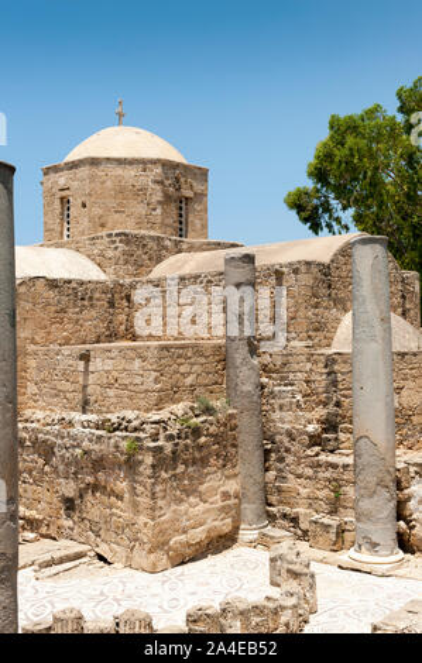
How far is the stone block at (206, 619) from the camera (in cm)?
596.9
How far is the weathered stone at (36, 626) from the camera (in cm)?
589.8
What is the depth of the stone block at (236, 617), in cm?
601.2
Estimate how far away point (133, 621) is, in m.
5.727
